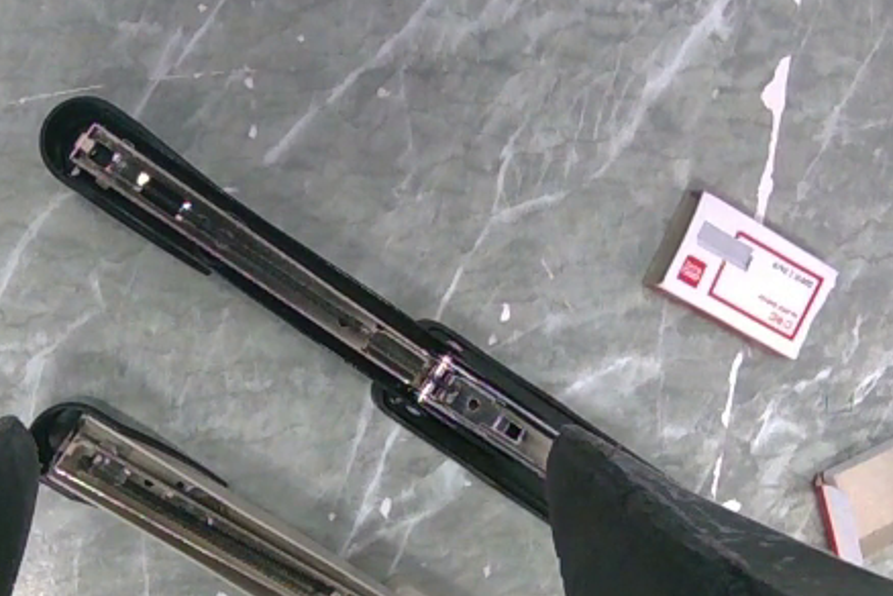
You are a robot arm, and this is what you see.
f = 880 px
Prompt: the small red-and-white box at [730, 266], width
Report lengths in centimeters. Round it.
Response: 4

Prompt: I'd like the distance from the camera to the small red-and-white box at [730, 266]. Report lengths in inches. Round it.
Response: 13

